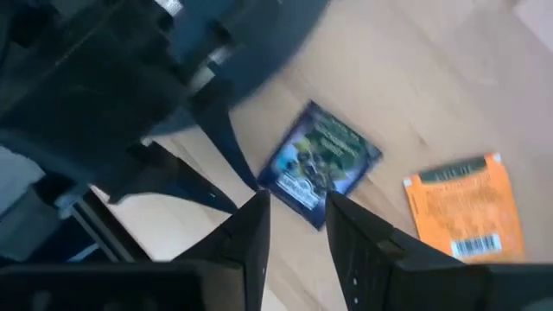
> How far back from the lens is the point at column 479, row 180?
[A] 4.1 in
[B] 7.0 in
B
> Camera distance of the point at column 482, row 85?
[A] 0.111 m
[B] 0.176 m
B
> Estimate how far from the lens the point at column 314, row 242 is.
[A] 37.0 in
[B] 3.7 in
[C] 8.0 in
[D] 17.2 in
C
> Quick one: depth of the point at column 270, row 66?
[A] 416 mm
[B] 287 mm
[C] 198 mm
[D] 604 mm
C
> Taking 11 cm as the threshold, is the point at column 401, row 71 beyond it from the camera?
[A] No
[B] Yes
B
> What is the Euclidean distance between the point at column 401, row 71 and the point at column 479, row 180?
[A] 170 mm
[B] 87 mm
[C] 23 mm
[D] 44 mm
B
